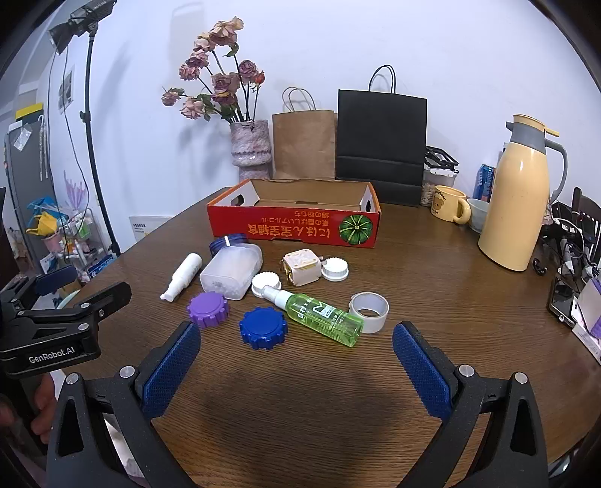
Input: Depth reading at the spot at [210, 207]? Measure in m. Tell me briefly.
Output: The depth of the spot at [210, 207] is 0.42 m.
Input: So how far away from us is the spot at [380, 268] in this picture? Measure in m. Tell me briefly.
Output: The scene depth at the spot at [380, 268] is 0.35 m.
Input: How far apart, point to point, are the bear mug seen at [449, 204] and the blue gear-shaped lid seen at [262, 327]? Measure in m. Answer in a sentence.
Output: The distance separating the bear mug seen at [449, 204] and the blue gear-shaped lid seen at [262, 327] is roughly 0.55 m.
Input: Checking: how far is the frosted plastic case seen at [231, 270] from my camera right now? Measure in m. Answer in a sentence.
Output: The frosted plastic case seen at [231, 270] has a depth from the camera of 0.29 m.
Input: Camera distance of the bear mug seen at [449, 204]? Measure in m. Answer in a sentence.
Output: The bear mug seen at [449, 204] is at a depth of 0.50 m.
Input: Find the distance between the white spray bottle seen at [183, 274] and the camera. Measure in m. Answer in a sentence.
Output: The white spray bottle seen at [183, 274] has a depth from the camera of 0.31 m.
Input: Order the purple gear-shaped lid seen at [207, 308] and the empty red cardboard box seen at [293, 229] by distance to the camera: which is closest? Answer in a sentence.
Output: Measured from the camera, the closer of the purple gear-shaped lid seen at [207, 308] and the empty red cardboard box seen at [293, 229] is the purple gear-shaped lid.
Input: Identify whichever of the beige cube seen at [302, 267] and the green spray bottle seen at [322, 317] lies farther from the camera. Answer in a sentence.
Output: Of the pair the beige cube seen at [302, 267] and the green spray bottle seen at [322, 317], the one farther out is the beige cube.
